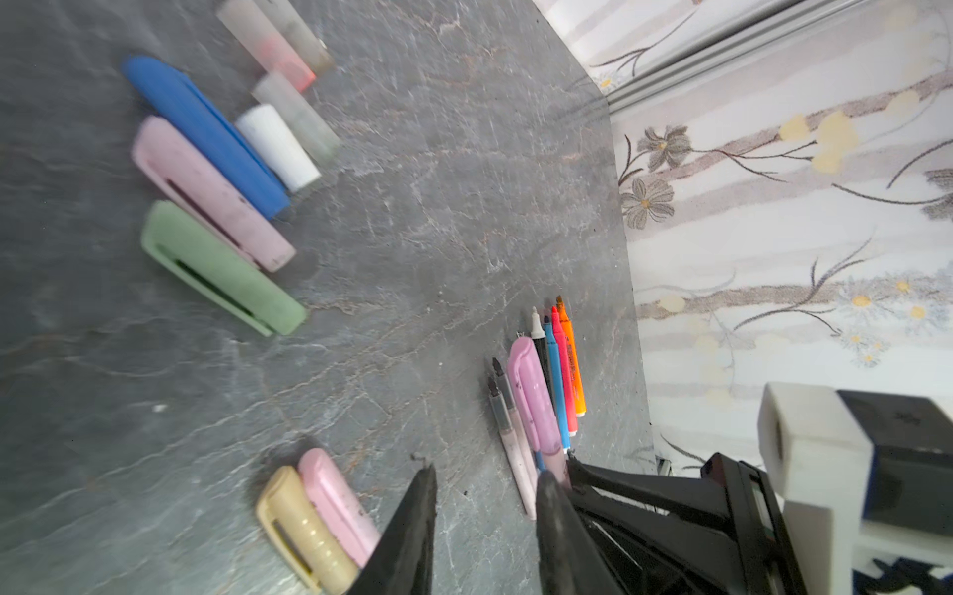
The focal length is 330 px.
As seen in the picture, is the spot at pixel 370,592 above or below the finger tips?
The spot at pixel 370,592 appears below the finger tips in the picture.
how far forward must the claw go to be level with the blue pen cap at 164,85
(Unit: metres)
Around 0.067 m forward.
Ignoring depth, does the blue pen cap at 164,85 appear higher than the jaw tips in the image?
Yes.
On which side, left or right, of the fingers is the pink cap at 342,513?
Left for the pink cap at 342,513.
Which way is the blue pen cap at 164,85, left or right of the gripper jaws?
Pretty sure it's left.
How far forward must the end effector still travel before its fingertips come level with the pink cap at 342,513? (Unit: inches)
About 0.9 in.
